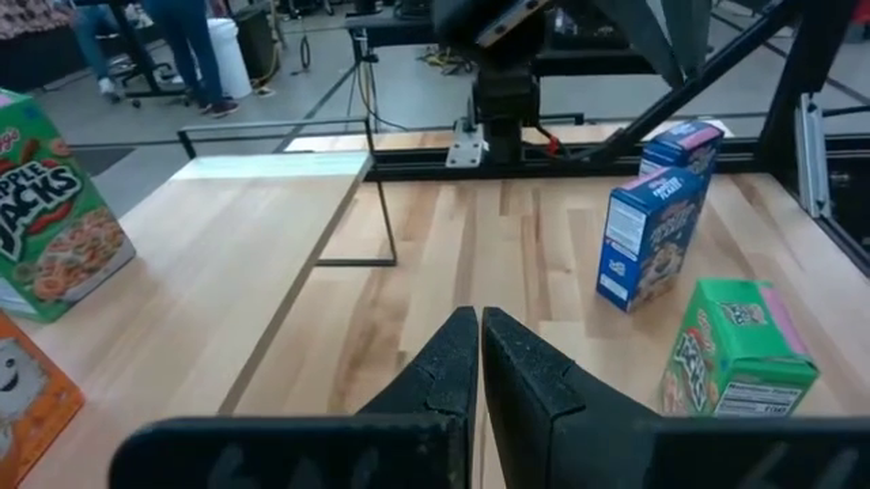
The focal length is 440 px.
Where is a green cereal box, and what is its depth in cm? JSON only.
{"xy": [741, 372], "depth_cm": 23.4}
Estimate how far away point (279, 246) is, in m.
0.32
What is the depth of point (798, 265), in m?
0.45
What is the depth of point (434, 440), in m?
0.04
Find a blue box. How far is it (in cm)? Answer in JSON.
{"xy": [654, 209], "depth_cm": 35.5}
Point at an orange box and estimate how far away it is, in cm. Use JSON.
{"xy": [41, 395], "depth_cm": 20.3}
